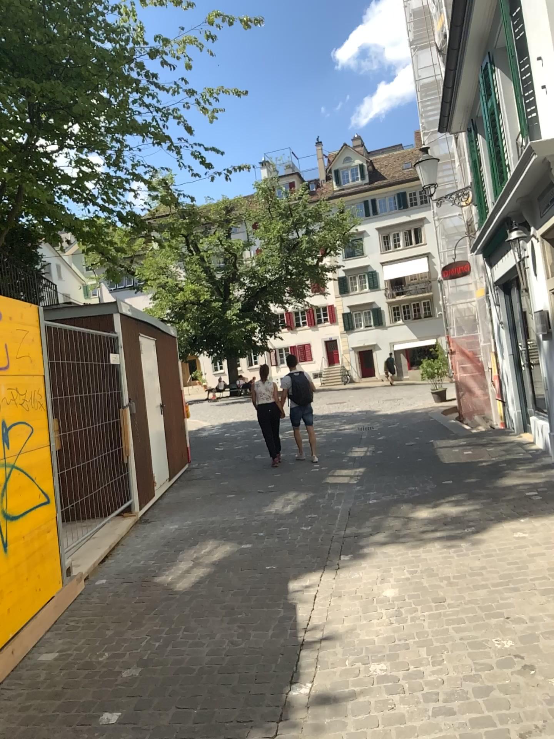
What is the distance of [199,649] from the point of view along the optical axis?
3.44 metres

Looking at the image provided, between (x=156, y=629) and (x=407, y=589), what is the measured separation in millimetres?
1553

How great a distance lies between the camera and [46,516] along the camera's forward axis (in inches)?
162

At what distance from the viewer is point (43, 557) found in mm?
4039

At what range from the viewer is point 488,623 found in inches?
125

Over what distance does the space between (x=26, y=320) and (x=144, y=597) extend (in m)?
2.07

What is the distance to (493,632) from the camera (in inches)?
121

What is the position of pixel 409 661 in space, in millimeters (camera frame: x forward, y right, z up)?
(2932, 622, -1388)

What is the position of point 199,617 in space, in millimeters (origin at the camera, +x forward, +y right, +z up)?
(3879, -494, -1565)

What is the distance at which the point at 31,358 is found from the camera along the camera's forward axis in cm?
405

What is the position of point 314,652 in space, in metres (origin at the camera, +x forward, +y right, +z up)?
(3.20, 0.19, -1.47)

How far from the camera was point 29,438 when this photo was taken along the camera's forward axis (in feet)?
12.9

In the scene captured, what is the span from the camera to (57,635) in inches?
152

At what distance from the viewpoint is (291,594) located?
4.05 metres
